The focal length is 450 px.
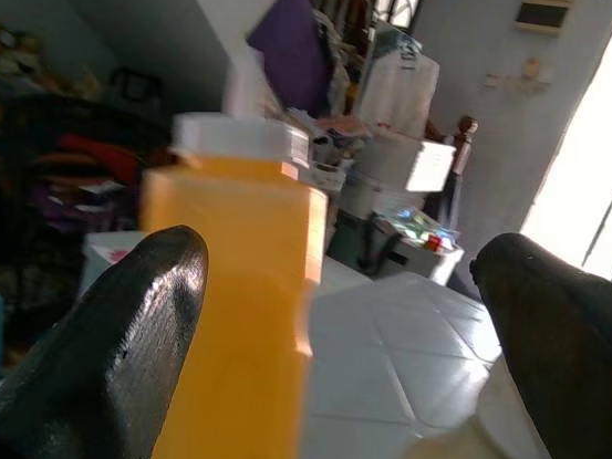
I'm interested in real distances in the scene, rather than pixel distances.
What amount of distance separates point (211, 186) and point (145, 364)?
0.067 m

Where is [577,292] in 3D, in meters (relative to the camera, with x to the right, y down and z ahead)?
(0.045, 0.010, 0.073)

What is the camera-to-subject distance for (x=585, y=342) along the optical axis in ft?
0.222

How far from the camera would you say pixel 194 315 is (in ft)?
0.290

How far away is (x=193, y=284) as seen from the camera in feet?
0.282

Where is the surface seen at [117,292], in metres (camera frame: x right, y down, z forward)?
(-0.029, 0.010, 0.069)

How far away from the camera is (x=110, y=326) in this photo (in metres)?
0.063

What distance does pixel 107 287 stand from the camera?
7.1cm

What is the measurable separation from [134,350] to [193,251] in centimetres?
2.7

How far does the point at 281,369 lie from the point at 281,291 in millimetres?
19

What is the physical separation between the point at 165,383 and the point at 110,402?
16mm

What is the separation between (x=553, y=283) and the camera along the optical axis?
3.04 inches

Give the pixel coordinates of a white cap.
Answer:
[517,425]

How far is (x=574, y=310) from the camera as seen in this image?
7.1cm

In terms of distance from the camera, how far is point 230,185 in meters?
0.127
